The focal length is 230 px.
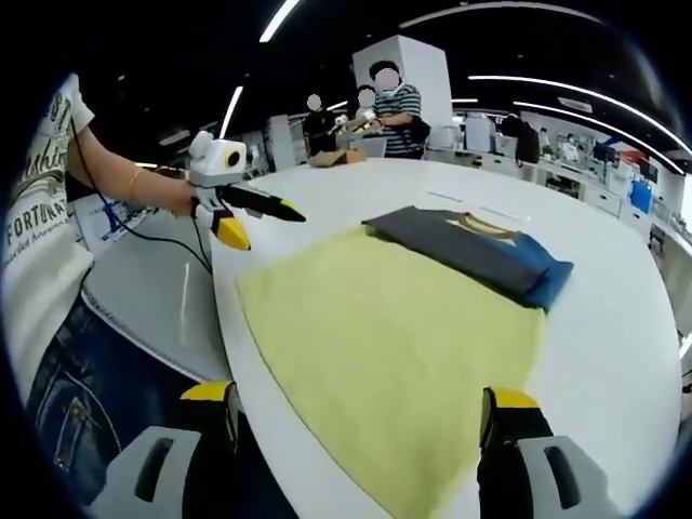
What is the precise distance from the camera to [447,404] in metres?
0.140

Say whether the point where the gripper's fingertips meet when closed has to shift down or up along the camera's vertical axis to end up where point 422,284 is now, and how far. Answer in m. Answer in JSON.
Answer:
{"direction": "up", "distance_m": 0.050}

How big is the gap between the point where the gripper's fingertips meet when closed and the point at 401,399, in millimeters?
48

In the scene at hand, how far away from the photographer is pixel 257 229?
51.0 centimetres

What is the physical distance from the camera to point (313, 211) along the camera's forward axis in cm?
54.6

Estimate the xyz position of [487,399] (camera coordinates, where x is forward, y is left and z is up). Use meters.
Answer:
(0.085, -0.062, -0.057)

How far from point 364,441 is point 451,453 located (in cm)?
6.1

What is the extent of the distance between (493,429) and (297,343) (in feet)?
0.612

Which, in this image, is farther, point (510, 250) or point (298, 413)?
point (510, 250)

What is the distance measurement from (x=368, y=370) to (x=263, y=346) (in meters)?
0.112

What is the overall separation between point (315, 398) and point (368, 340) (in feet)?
0.235

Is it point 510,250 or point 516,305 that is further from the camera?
point 510,250

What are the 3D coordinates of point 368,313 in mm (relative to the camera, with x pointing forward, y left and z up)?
(232, -13, -34)

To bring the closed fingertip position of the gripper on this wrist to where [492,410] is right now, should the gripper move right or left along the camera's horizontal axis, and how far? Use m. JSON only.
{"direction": "right", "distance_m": 0.046}

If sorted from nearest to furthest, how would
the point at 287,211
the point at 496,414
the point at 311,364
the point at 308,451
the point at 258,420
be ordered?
the point at 496,414 → the point at 308,451 → the point at 258,420 → the point at 311,364 → the point at 287,211

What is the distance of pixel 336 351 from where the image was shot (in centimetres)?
19.9

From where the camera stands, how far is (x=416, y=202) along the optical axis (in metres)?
0.512

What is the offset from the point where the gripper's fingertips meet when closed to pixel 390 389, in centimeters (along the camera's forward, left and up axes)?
(3.3, -1.6, -3.0)

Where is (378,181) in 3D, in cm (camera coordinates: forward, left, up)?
(74.9, -8.3, 34.8)

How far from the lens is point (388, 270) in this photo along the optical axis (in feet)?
0.931

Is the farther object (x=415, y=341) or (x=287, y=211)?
(x=287, y=211)

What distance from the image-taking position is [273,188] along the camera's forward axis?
3.191 feet

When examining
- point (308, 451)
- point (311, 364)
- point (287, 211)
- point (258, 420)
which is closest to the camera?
point (308, 451)

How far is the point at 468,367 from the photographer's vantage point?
16.1cm

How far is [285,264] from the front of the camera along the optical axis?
1.120 feet

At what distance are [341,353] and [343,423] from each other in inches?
2.63

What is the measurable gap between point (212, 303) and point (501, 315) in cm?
38.5
